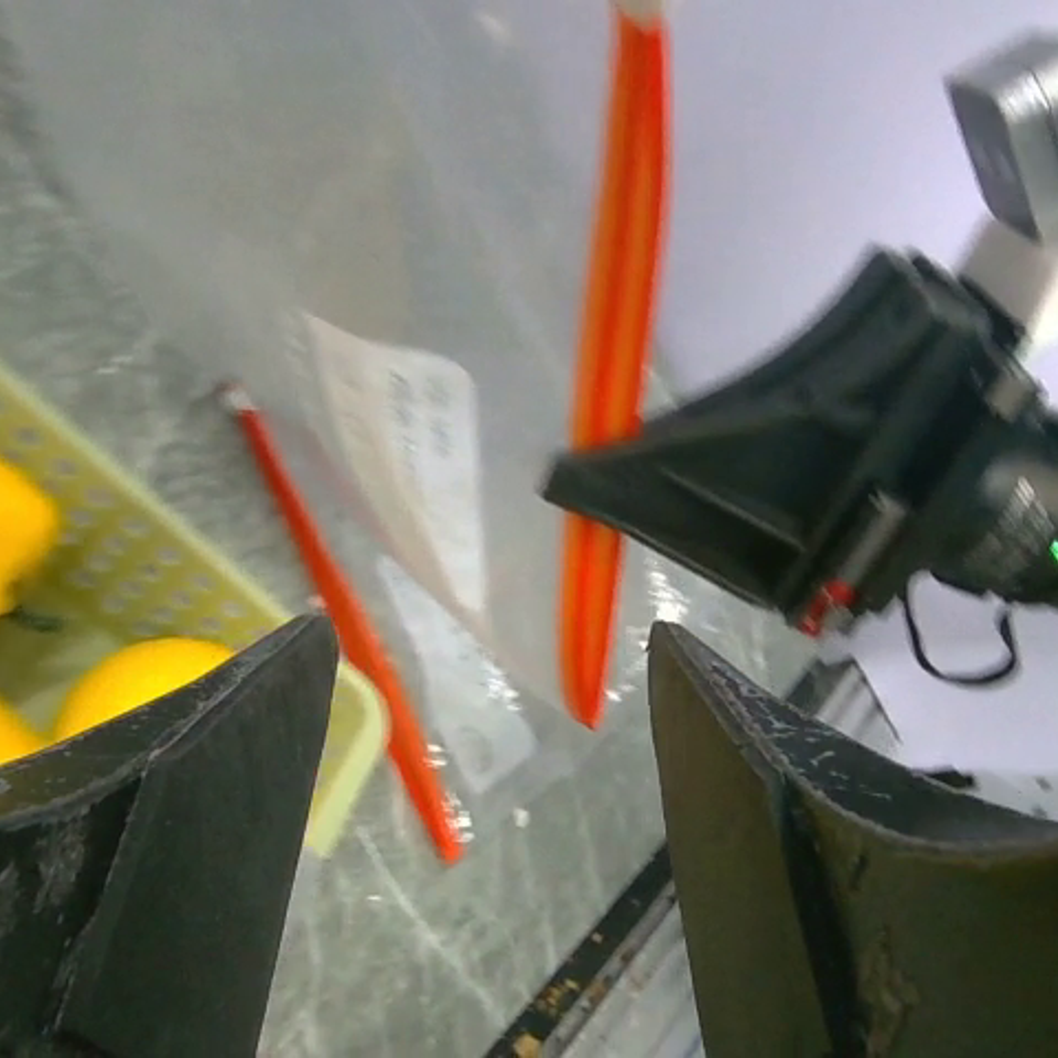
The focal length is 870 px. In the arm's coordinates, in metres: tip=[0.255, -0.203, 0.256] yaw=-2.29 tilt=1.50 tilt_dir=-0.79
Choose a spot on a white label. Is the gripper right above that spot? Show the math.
White label: pixel (472, 704)
Going straight down, the gripper lands at: (46, 877)
Offset right in the picture ≈ 0.182 m
Offset up in the picture ≈ 0.120 m
Picture right, in the arm's axes = (cos(yaw), sin(yaw)) = (cos(-2.29), sin(-2.29)) = (-0.659, -0.752)
Picture up, in the arm's axes = (-sin(yaw), cos(yaw)) = (0.752, -0.659)
Move = offset right × picture right + offset up × picture up = 0.182 × (-0.659, -0.752) + 0.120 × (0.752, -0.659) = (-0.030, -0.216) m
Goal = tip + move = (0.255, -0.203) + (-0.030, -0.216) = (0.225, -0.419) m
Distance to move = √((-0.030)² + (-0.216)²) = 0.218 m
Lined up (within 0.02 m)? 0.218 ≥ 0.02, so no
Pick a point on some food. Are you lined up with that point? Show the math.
Food: pixel (139, 673)
Going straight down, the gripper lands at: (46, 877)
Offset right in the picture ≈ -0.009 m (measured parallel to the ground, though from here the point appears right of the landing spot)
Offset up in the picture ≈ 0.052 m
Picture right, in the arm's axes = (cos(yaw), sin(yaw)) = (cos(-2.29), sin(-2.29)) = (-0.659, -0.752)
Picture up, in the arm's axes = (-sin(yaw), cos(yaw)) = (0.752, -0.659)
Move = offset right × picture right + offset up × picture up = -0.009 × (-0.659, -0.752) + 0.052 × (0.752, -0.659) = (0.045, -0.028) m
Goal = tip + move = (0.255, -0.203) + (0.045, -0.028) = (0.300, -0.231) m
Distance to move = √(0.045² + (-0.028)²) = 0.053 m
Lined up (within 0.02 m)? 0.053 ≥ 0.02, so no
